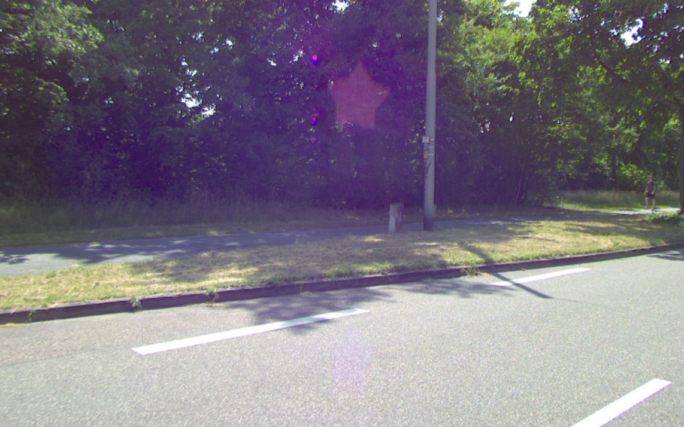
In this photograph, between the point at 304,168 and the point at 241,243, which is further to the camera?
the point at 304,168

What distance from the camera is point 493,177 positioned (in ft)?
99.9

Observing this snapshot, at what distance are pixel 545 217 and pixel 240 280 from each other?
17.0 m

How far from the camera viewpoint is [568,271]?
35.9 ft

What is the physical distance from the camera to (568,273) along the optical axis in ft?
35.2

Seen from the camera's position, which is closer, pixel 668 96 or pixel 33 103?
pixel 33 103

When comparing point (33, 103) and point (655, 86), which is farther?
point (655, 86)

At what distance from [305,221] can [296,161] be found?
445 cm

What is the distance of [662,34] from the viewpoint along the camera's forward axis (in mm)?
19653

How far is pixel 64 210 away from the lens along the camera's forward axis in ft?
49.0

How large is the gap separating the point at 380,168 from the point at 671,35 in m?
10.4

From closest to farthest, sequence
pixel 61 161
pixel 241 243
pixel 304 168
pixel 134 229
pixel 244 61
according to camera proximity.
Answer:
1. pixel 241 243
2. pixel 134 229
3. pixel 61 161
4. pixel 244 61
5. pixel 304 168

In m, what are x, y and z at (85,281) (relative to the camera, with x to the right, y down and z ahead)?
(-3.46, 0.89, 7.90)

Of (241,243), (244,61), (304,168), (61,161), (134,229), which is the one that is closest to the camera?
(241,243)

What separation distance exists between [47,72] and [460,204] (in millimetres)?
17961

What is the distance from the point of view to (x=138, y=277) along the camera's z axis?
8.46 m

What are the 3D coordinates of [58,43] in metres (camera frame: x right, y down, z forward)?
(-6.47, -3.75, 13.10)

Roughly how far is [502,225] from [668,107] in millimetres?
10238

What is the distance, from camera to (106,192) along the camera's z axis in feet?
59.6

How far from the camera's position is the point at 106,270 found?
875 cm

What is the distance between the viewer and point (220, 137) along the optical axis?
63.1ft

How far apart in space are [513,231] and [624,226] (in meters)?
4.99

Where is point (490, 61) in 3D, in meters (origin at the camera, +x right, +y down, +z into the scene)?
(5.92, -5.86, 23.83)
